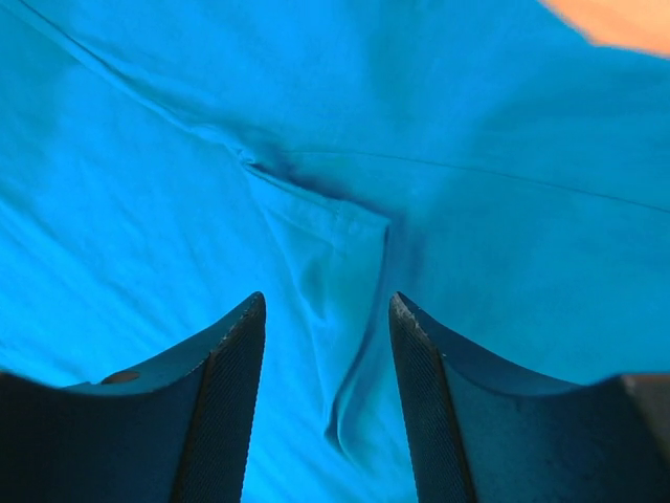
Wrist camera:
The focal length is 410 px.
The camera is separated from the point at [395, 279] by 174 mm.
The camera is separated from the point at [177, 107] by 184 mm.
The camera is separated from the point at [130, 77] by 188 mm.
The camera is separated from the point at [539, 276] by 158 mm.
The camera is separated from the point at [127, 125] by 194 mm.
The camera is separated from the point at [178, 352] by 93 mm.
